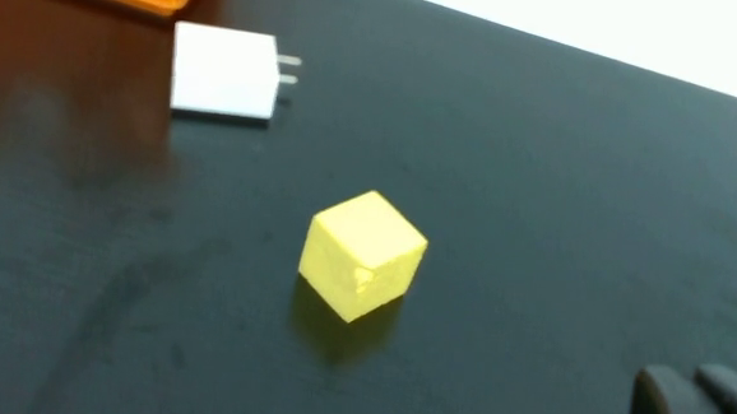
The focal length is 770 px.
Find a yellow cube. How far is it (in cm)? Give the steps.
Position in the image: (364, 250)
Edge pixels: (320, 293), (399, 214)
Size in pixels = √((399 − 320)² + (293 − 214)²) = 112 px
Physical size ≈ 5.1 cm
Depth = focal length × physical size ÷ size in pixels = 770 × 5.1 ÷ 112 = 35.1 cm
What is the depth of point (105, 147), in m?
0.384
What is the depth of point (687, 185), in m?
0.517
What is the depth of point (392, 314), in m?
0.359
